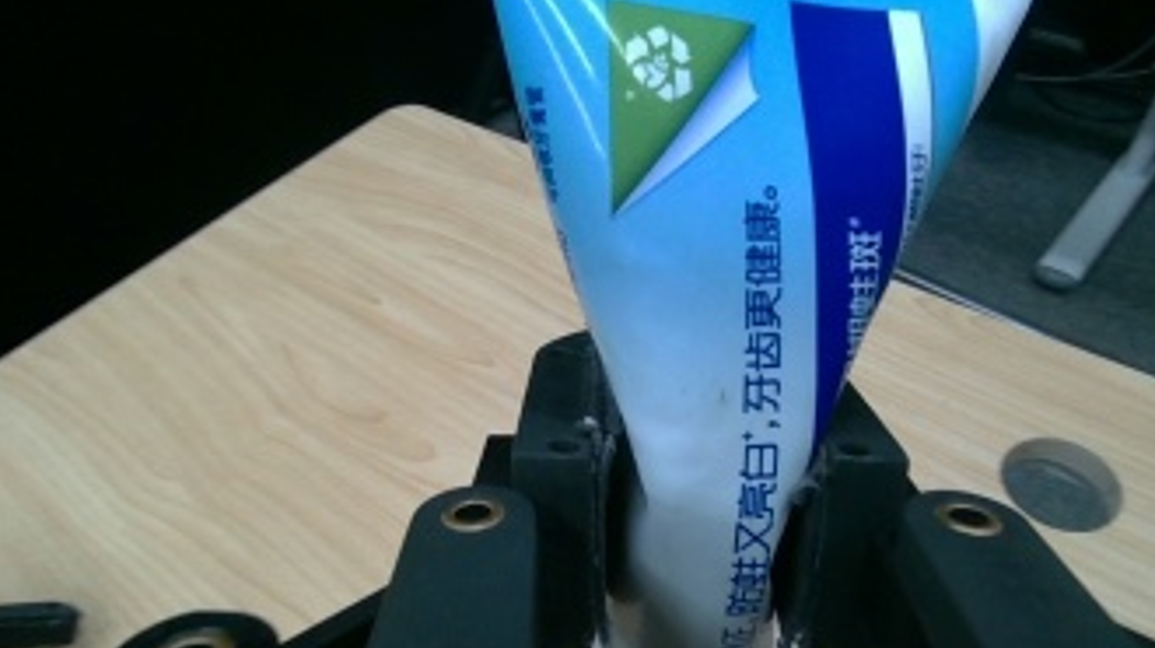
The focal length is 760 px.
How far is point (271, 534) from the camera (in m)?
0.370
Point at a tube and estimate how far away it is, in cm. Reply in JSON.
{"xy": [733, 299], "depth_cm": 7.3}
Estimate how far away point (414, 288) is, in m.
0.478
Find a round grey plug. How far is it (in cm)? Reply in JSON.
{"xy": [1062, 485], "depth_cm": 34.4}
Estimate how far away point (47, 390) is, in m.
0.457
